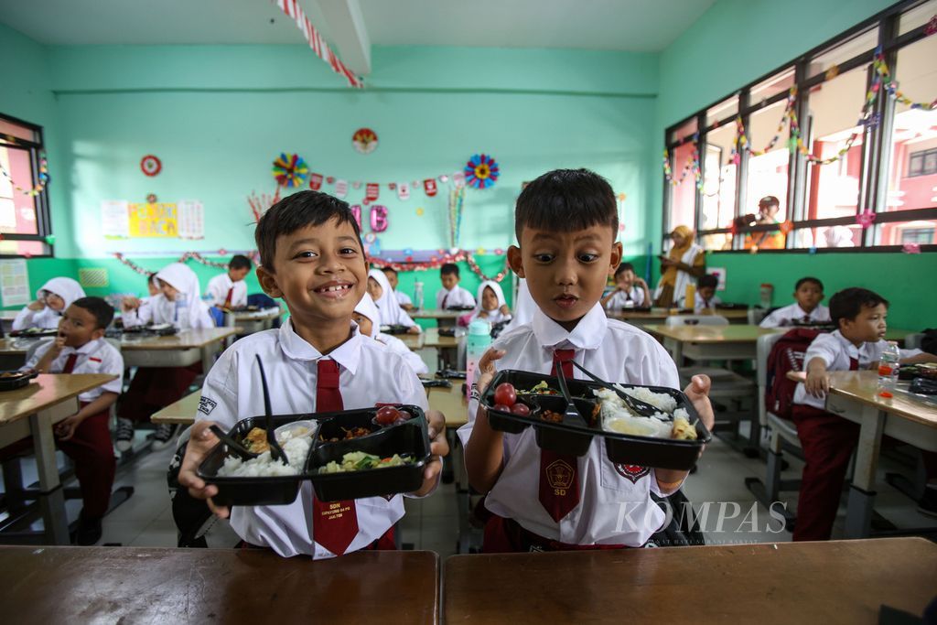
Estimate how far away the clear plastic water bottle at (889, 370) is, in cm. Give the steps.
Edge pixels: (893, 341), (883, 391)
Real size ≈ 22.3 cm
Size in the image = √((893 − 883)² + (391 − 341)²) = 51 px
Focal length ≈ 440 px
Distance from the camera = focal length × real size / size in the image = 440 × 22.3 / 51 = 192.4 cm
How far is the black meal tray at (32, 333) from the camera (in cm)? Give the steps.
Edge pixels: (9, 332), (55, 333)
Real size ≈ 35.4 cm
Size in the image = √((55 − 9)² + (333 − 332)²) = 46 px
Distance from the camera = focal length × real size / size in the image = 440 × 35.4 / 46 = 338.6 cm
